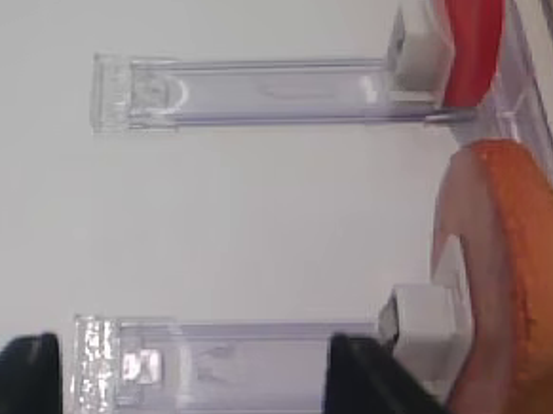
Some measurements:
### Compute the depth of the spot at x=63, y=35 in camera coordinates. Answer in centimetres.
41.7 centimetres

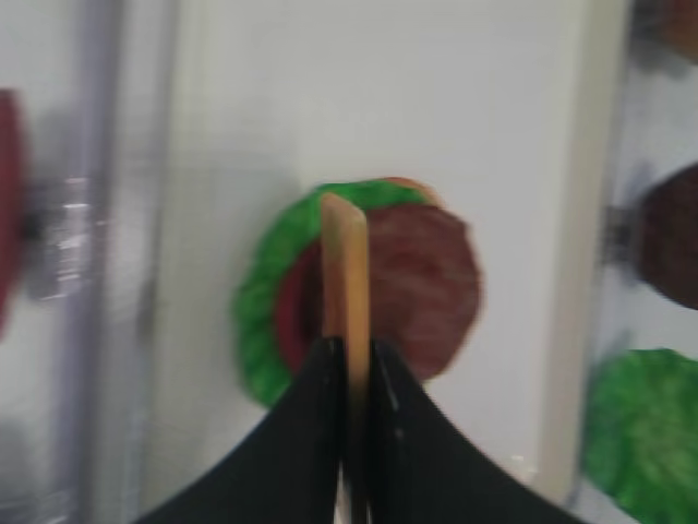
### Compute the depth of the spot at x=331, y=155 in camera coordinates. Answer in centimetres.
27.0 centimetres

